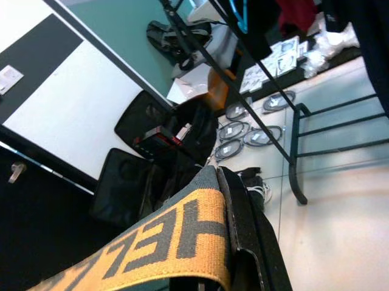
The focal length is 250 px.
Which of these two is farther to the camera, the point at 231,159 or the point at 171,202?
the point at 231,159

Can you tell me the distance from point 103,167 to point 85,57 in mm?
686

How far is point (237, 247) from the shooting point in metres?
0.06

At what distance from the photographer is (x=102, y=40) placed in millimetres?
1606

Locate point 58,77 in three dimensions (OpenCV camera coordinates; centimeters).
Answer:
(-75.4, -36.2, 136.4)

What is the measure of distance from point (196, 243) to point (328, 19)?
70.4cm

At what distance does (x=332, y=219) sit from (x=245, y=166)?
1.600 feet

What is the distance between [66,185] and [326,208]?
1294 mm

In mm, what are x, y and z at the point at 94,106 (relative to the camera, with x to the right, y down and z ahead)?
(-594, -214, 1464)

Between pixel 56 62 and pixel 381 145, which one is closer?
pixel 381 145

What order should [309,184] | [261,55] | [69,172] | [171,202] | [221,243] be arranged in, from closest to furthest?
1. [221,243]
2. [171,202]
3. [261,55]
4. [309,184]
5. [69,172]

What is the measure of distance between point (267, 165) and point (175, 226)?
117.3cm

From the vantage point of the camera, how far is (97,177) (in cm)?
138.2

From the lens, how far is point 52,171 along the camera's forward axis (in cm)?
133.6

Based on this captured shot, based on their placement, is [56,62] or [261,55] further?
[56,62]

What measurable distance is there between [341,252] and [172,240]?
0.94 meters

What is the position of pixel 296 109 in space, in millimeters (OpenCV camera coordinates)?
(453, -148, 1085)

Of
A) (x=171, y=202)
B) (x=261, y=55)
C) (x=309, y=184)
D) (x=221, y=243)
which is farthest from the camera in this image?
(x=309, y=184)

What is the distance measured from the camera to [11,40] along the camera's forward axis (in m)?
1.25

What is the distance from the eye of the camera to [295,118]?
42.06 inches

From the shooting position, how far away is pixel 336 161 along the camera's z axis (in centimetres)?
96.5

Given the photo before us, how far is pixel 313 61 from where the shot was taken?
4.339ft

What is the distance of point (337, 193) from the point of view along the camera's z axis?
0.90 meters
